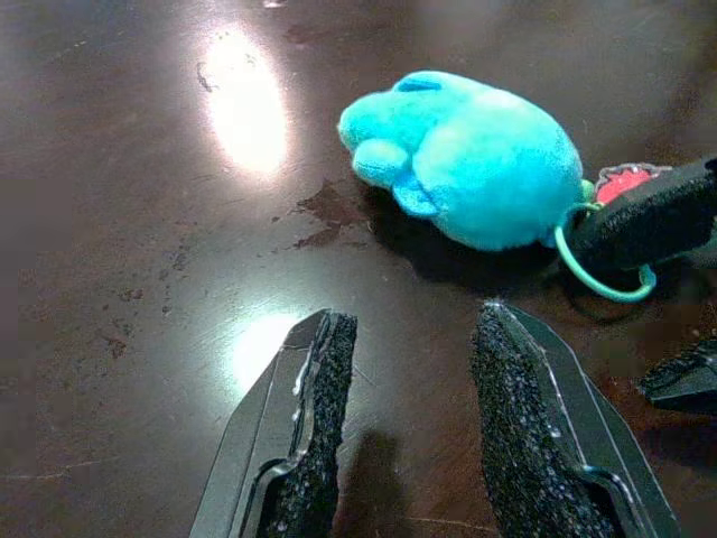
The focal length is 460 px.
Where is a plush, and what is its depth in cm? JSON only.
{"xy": [472, 159], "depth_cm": 15.9}
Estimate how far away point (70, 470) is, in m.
0.131
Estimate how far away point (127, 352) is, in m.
0.153
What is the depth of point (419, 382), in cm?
14.5
